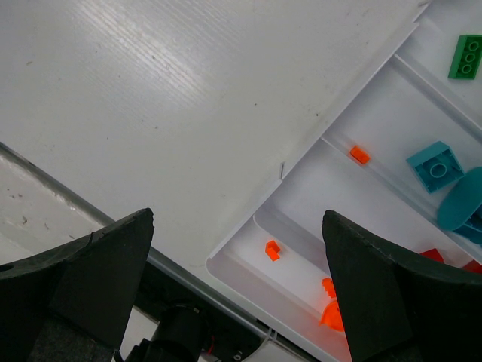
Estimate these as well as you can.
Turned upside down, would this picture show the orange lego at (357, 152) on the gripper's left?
yes
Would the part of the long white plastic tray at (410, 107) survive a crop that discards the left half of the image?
yes
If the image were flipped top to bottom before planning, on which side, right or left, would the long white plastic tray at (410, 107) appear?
right
